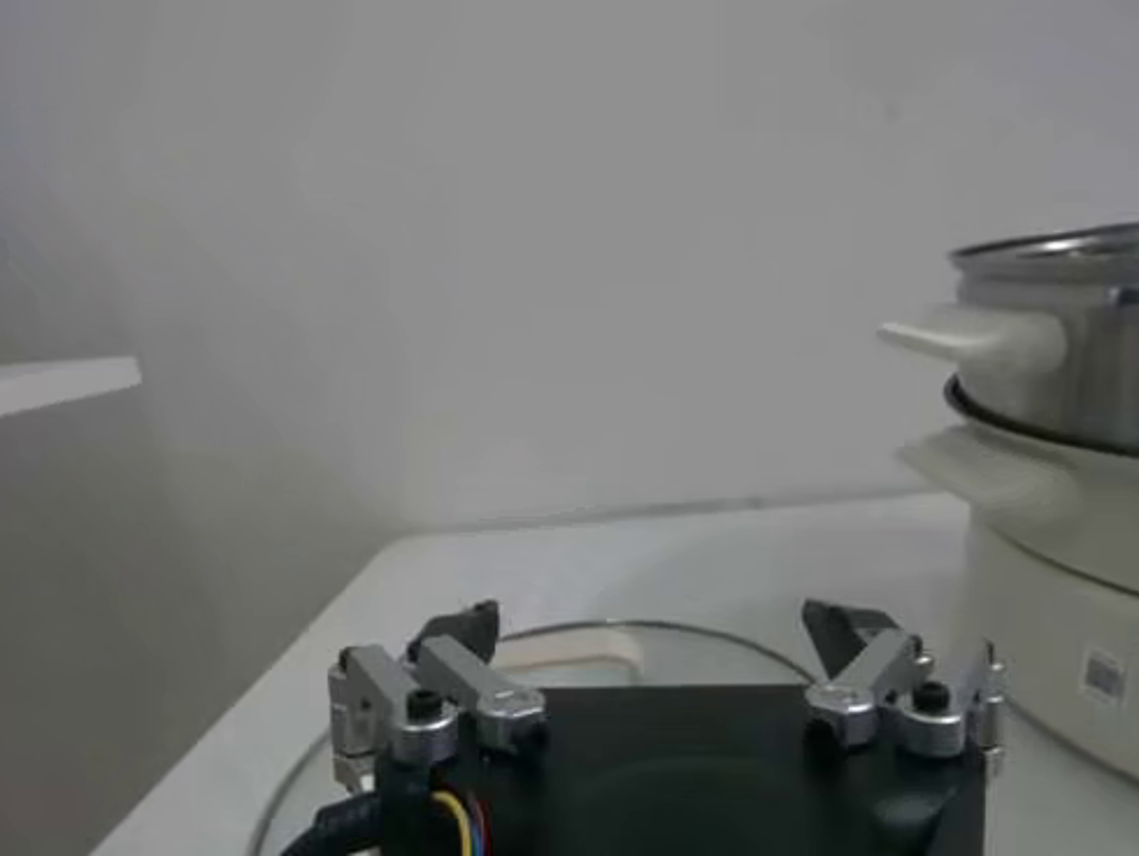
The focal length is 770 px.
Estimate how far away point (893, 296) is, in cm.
65.0
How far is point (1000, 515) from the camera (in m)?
0.323
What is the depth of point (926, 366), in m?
0.662
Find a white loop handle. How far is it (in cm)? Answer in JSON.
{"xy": [991, 340], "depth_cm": 30.5}
